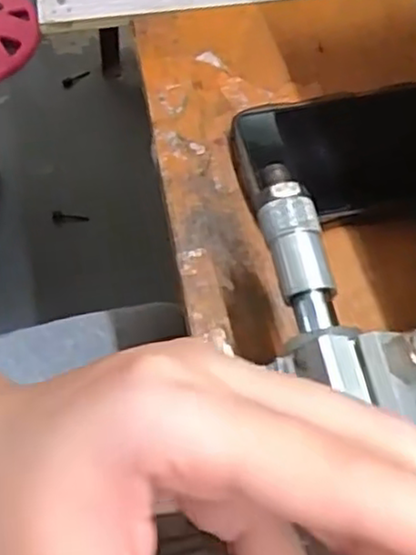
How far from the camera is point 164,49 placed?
0.410 meters

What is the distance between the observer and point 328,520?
0.134 meters

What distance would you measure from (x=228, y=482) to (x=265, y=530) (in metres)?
0.044

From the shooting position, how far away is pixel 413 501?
0.433 ft

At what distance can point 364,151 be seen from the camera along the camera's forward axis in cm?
38.2

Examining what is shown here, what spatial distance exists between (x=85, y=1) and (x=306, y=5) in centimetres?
15.2

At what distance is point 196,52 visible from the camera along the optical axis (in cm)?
41.5

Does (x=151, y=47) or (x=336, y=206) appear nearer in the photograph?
(x=336, y=206)

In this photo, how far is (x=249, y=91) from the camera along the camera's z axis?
40.3 centimetres

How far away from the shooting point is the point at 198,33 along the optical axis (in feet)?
1.389

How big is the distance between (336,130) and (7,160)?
0.948 meters

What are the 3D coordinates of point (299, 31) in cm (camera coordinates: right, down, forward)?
(6.0, -16.1, 42.4)

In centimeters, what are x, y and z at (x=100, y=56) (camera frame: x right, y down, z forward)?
(-21.6, -45.1, 128.4)

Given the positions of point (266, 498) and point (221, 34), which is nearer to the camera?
point (266, 498)

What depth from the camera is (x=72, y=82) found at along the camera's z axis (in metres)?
1.282

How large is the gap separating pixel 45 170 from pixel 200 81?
86.8 centimetres

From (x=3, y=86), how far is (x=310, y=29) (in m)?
0.980

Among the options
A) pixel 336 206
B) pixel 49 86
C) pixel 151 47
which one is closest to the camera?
pixel 336 206

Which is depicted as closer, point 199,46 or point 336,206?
point 336,206

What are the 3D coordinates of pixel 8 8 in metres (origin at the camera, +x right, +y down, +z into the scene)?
(-0.424, -0.575, 1.301)

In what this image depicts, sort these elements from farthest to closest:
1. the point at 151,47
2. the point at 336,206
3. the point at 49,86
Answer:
the point at 49,86 → the point at 151,47 → the point at 336,206

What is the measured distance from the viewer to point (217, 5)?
0.436 meters
